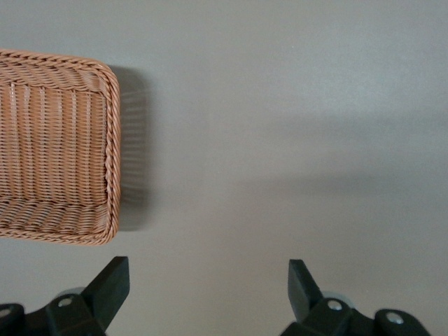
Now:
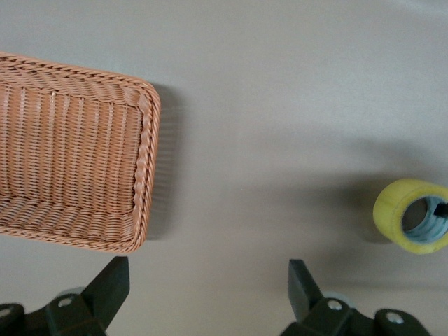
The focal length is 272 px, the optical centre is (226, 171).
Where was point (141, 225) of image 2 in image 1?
[112, 215]
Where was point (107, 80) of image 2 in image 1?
[60, 63]
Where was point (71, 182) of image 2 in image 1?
[41, 176]
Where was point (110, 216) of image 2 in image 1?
[85, 209]
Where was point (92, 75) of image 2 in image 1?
[44, 59]
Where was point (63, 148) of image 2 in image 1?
[29, 142]
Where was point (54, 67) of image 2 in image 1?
[2, 53]
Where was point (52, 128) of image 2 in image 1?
[15, 121]
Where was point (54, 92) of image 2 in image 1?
[13, 82]
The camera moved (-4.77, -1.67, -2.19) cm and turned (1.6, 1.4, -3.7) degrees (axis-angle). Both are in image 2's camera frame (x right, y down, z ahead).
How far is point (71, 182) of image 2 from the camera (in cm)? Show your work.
Match in image 1: (41, 176)
Lens distortion: small
Without the rotation = (41, 176) rotated by (-1.6, -1.4, 3.7) degrees = (31, 171)
Parallax in x = 31 - 71 = -40 px
Pixels from centre = 31 - 226 = -195 px
Depth = (focal length * move right - pixels from centre * move ahead) / parallax = (272 * (-4.77) - (-195) * (-2.19)) / (-40) = (-1297.44 - 427.05) / (-40) = -1724.49 / (-40) = 43.1 cm
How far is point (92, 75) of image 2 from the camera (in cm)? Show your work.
Match in image 1: (44, 59)
Lens distortion: small
Without the rotation = (44, 59) rotated by (-1.6, -1.4, 3.7) degrees = (44, 54)
Parallax in x = 44 - 92 = -48 px
Pixels from centre = 44 - 226 = -182 px
Depth = (focal length * move right - pixels from centre * move ahead) / parallax = (272 * (-4.77) - (-182) * (-2.19)) / (-48) = (-1297.44 - 398.58) / (-48) = -1696.02 / (-48) = 35.3 cm
